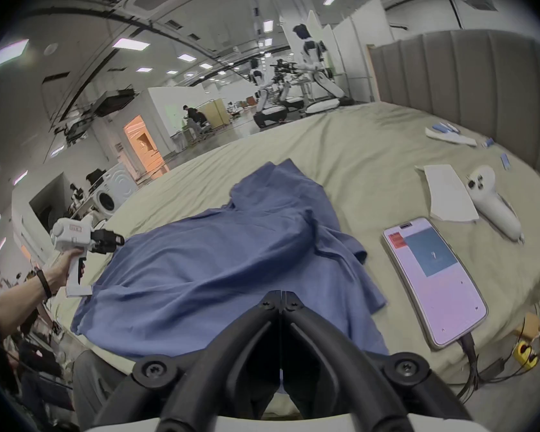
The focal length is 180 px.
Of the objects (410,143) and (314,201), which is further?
(410,143)

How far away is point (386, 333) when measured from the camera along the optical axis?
0.391 ft

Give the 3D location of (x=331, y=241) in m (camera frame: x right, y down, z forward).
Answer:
(0.072, 0.030, 0.207)

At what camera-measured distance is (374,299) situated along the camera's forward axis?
145mm

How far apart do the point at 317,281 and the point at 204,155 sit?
3.535 ft

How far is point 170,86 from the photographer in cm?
619.6

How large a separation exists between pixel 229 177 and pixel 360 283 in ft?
1.57

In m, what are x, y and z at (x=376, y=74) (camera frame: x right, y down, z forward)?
(0.601, -0.825, 0.727)

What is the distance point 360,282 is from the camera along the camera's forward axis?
0.529 feet

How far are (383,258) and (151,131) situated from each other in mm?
8471

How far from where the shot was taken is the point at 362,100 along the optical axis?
2906 millimetres

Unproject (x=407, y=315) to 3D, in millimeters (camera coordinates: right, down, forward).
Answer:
(127, 93, 121)

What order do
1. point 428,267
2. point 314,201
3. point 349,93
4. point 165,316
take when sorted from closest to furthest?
point 428,267, point 165,316, point 314,201, point 349,93

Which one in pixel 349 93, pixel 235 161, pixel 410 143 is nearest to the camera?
pixel 410 143

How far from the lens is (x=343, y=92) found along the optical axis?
80.95 inches

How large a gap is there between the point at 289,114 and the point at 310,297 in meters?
4.79

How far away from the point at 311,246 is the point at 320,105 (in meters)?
2.54

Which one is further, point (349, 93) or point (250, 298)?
point (349, 93)

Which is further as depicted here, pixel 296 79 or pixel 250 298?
pixel 296 79

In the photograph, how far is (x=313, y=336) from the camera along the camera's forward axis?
0.07 meters

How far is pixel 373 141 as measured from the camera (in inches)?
16.15

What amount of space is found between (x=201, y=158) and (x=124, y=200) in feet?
7.63

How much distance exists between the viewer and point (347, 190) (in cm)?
29.5
